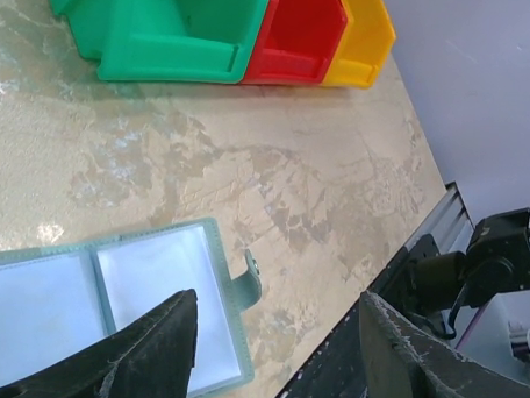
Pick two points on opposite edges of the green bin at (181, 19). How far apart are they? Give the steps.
Real size ≈ 13.4 cm
Edges: (55, 13), (264, 13)
Apparent size = 264 − 55 = 209 px
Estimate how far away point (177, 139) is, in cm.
32.5
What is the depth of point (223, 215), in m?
0.341
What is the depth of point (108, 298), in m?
0.241
